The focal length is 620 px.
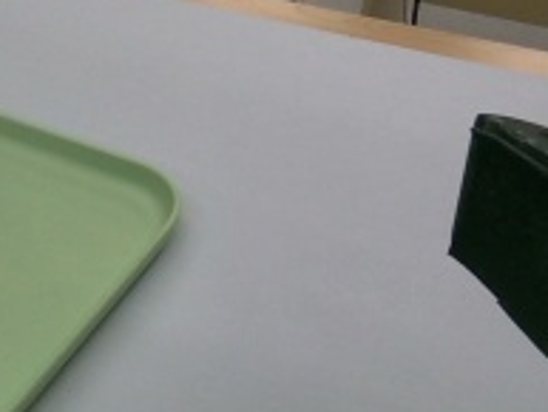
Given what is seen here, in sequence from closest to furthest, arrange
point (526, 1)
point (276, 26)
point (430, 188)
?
point (430, 188) → point (276, 26) → point (526, 1)

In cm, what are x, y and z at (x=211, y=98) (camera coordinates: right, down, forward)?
(-3.8, -6.5, 36.6)

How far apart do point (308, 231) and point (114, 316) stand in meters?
0.095

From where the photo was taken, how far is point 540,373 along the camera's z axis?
231mm

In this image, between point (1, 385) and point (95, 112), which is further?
point (95, 112)

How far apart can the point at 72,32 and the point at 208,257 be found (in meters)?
0.257

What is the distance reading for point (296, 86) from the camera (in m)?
0.391

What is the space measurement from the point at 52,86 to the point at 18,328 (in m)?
0.194

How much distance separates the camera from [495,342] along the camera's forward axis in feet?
0.788

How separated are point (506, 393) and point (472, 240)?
0.133 meters

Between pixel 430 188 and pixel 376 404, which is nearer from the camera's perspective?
pixel 376 404

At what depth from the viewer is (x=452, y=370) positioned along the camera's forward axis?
0.227 m

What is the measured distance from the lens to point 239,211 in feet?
0.930

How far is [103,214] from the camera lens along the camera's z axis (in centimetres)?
26.6

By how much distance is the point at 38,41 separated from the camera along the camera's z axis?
0.413 meters

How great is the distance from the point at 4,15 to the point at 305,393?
0.384 meters

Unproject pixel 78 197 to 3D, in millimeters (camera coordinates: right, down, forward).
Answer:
(-89, -4, 272)

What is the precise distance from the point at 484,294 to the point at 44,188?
192 millimetres

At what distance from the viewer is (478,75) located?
16.85 inches

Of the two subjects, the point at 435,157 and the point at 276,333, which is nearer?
the point at 276,333

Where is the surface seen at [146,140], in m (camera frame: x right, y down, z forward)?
(-0.068, -0.035, 0.323)

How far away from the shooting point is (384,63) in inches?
16.89

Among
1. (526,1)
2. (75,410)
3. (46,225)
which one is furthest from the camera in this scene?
(526,1)
